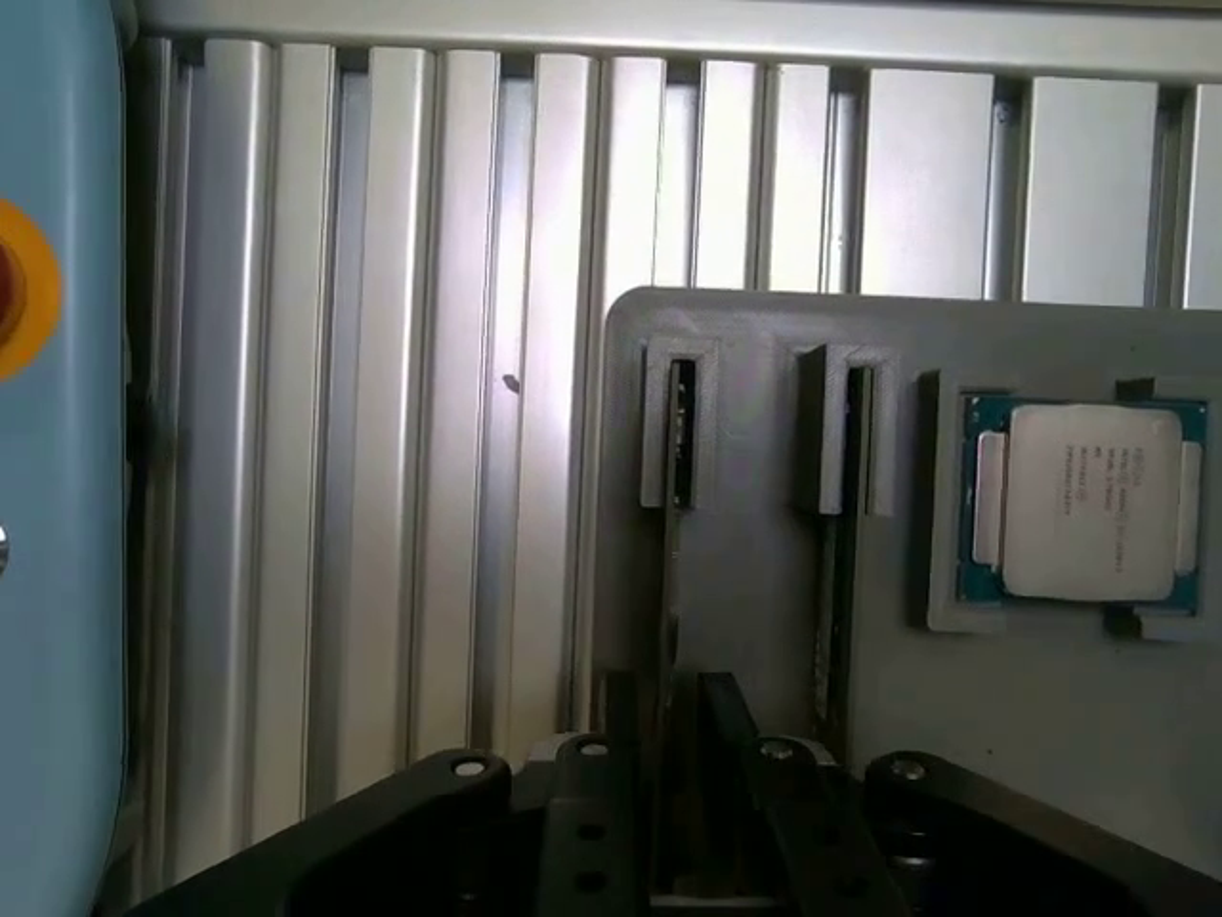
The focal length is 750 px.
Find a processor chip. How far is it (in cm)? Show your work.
Pixel: (1093, 469)
Edges: (1086, 601), (1096, 405)
Span in the image = √((1096 - 1086)² + (601 - 405)²) = 196 px
True span ≈ 4.3 cm
Distance from the camera = focal length · true span / span in the image = 750 · 4.3 / 196 = 16.5 cm
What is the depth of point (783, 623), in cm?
17.5
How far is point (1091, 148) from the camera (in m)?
0.18
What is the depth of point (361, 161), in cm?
18.6
